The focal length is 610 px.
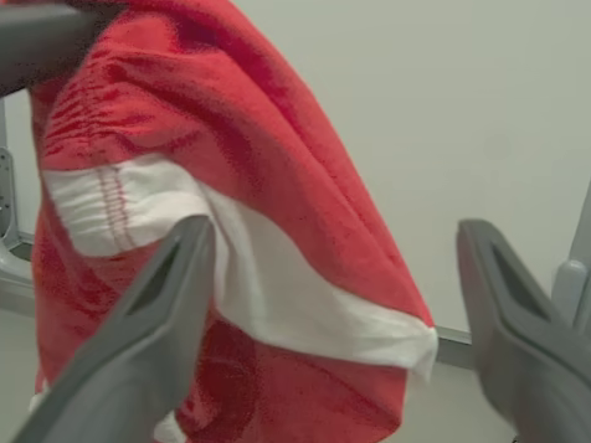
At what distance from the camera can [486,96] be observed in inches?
32.73

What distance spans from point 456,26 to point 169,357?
81.1 cm

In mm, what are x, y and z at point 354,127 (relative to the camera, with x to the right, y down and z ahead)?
(88, -139, 892)

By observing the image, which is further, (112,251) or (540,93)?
(540,93)

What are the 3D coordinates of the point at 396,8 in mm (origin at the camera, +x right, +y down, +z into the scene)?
(140, -294, 819)

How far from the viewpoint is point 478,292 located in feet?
0.317

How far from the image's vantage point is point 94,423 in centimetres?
7.2

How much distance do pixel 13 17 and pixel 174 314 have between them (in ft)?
0.374

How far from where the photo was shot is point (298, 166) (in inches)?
6.48

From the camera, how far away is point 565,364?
0.078m

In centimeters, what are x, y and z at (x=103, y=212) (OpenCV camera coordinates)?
(-4.7, -0.2, 15.0)

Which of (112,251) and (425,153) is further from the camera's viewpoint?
(425,153)

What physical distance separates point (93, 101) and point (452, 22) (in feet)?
2.444

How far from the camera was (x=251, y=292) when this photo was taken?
17.7 centimetres

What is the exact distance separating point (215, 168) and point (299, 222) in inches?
1.10

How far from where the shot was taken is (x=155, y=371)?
8.4 cm

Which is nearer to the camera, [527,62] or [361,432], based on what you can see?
[361,432]

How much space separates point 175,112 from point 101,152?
2.2 cm

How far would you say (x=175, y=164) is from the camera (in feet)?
0.530

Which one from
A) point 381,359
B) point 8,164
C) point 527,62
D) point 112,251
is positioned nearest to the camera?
point 112,251

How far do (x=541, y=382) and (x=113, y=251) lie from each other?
0.349 feet

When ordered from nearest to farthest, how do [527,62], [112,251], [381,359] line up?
[112,251]
[381,359]
[527,62]

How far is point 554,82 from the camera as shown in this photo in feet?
2.625
